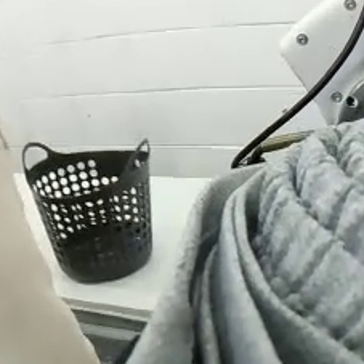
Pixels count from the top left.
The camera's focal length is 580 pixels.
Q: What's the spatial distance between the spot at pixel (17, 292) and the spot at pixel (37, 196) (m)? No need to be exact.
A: about 0.59 m
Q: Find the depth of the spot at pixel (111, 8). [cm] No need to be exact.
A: about 177 cm
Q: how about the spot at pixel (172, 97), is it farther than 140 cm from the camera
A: yes
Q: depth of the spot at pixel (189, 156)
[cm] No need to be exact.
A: about 186 cm
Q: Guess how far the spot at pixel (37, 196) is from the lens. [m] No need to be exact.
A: about 1.00 m
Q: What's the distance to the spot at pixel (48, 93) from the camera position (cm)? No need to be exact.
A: about 196 cm
